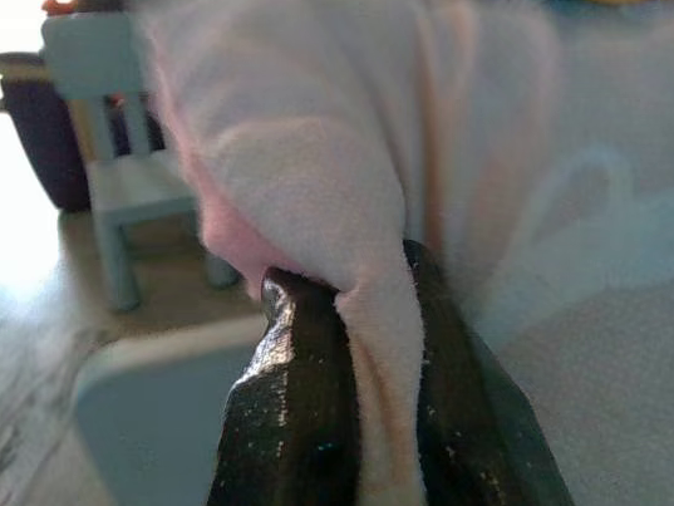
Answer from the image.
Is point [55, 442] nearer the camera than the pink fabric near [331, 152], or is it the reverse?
the pink fabric near [331, 152]
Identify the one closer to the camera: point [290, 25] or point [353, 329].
point [353, 329]
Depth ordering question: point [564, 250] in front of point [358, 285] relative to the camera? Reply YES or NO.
NO
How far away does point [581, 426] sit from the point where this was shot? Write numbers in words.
eight centimetres
